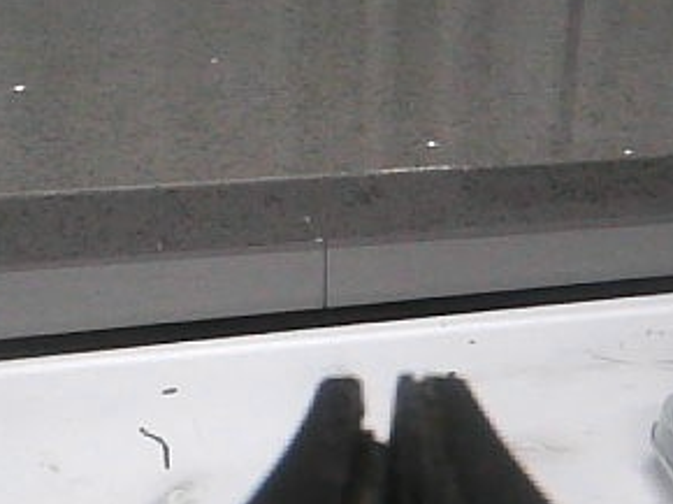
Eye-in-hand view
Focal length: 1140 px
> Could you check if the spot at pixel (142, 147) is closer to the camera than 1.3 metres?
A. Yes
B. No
A.
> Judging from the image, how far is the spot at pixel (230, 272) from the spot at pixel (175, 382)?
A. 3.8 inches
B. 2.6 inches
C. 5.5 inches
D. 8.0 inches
B.
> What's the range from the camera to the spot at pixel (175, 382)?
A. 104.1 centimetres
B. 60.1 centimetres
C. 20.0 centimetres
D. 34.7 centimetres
B.
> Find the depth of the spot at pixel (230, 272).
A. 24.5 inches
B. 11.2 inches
A.
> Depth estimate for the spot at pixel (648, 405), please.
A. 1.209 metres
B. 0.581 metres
B.
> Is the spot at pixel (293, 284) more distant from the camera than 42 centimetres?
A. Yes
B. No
A.
